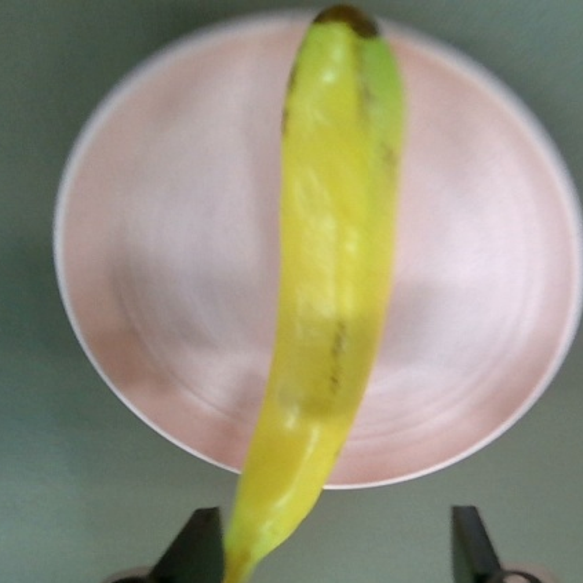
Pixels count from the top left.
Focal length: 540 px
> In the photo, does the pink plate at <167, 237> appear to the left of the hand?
Yes.
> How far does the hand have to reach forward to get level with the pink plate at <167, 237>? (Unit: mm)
53 mm.
